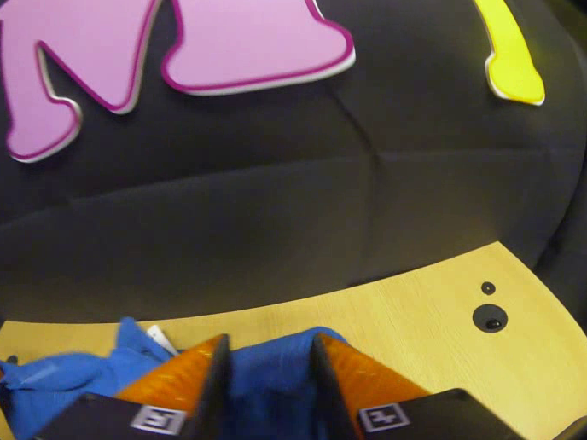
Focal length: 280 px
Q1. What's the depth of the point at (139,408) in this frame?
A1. 58 mm

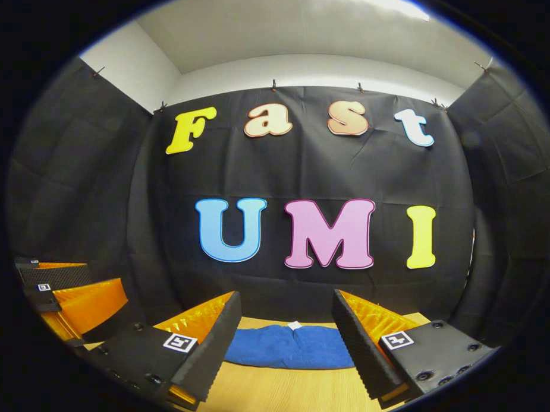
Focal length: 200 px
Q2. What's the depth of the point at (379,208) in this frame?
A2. 640 mm

